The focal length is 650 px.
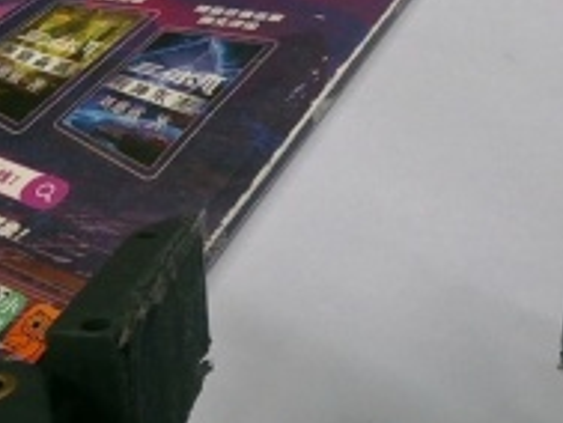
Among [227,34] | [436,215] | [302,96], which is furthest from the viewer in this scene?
[227,34]

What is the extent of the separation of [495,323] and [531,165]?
55mm

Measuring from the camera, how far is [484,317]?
0.472 feet

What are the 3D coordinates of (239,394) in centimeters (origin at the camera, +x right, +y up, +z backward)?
(-0.9, -3.9, -13.7)

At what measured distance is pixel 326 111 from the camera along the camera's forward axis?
7.74 inches

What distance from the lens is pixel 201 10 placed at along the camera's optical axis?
229mm

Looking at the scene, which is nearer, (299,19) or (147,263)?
(147,263)

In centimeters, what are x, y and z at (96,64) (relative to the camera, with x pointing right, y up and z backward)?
(-5.7, 4.6, -21.2)

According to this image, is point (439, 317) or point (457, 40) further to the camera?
point (457, 40)

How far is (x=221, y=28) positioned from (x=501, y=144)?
100 millimetres

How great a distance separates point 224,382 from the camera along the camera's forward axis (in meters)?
0.139

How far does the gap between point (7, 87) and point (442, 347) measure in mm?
152

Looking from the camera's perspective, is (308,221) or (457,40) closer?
(308,221)

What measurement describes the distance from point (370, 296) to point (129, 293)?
0.083 metres

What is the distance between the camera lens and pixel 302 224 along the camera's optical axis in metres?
0.168

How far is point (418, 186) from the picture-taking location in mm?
174

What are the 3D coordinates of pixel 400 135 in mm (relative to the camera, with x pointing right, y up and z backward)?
(35, 22, -188)

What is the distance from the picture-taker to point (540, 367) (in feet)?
0.438

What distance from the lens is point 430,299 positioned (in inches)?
5.85

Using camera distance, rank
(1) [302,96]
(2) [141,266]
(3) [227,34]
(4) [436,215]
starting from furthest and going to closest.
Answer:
1. (3) [227,34]
2. (1) [302,96]
3. (4) [436,215]
4. (2) [141,266]

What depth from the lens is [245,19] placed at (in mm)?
223

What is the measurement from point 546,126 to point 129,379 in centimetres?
15.5

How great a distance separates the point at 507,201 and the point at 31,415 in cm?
13.6
